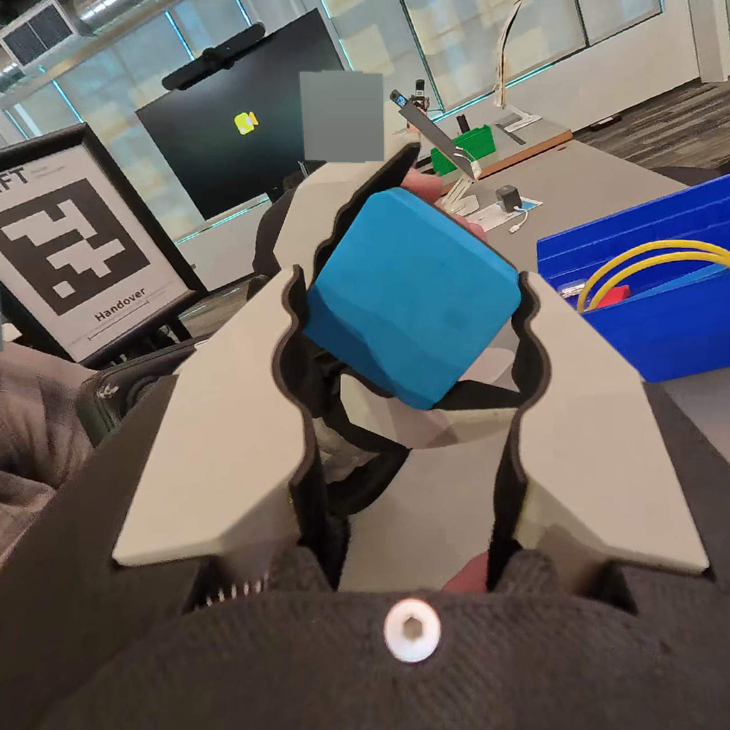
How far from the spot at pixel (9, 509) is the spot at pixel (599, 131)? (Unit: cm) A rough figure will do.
roughly 513 cm
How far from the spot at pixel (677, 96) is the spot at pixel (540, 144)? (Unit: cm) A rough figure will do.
roughly 364 cm
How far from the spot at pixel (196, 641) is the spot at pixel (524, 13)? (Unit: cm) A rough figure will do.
roughly 540 cm
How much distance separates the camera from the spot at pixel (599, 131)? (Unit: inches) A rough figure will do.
Roughly 160 in.
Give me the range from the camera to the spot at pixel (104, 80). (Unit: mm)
Around 4818 mm.
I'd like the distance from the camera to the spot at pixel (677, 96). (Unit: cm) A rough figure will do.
Maybe 381 cm.
